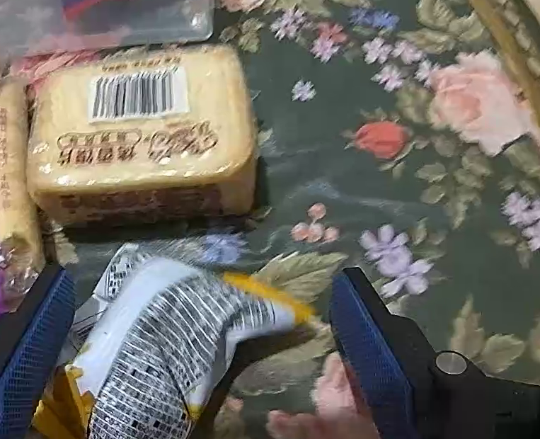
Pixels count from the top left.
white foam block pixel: White foam block not found
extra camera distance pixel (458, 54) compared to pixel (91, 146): 6.0 centimetres
